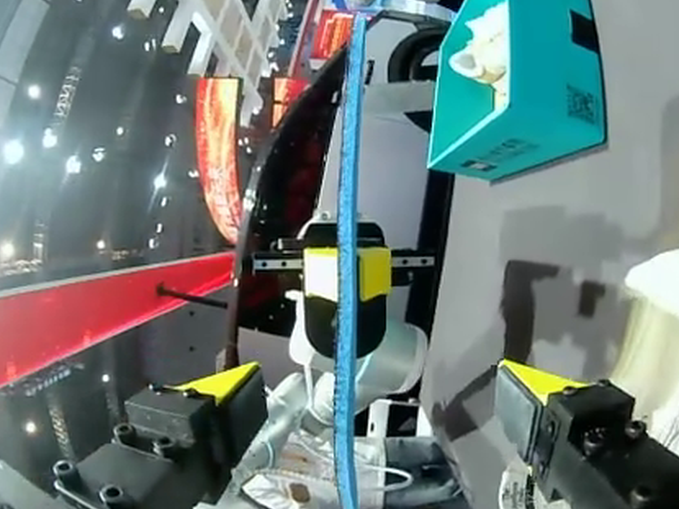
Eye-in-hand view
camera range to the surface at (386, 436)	7 feet
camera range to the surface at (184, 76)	18 feet
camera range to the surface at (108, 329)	16 feet
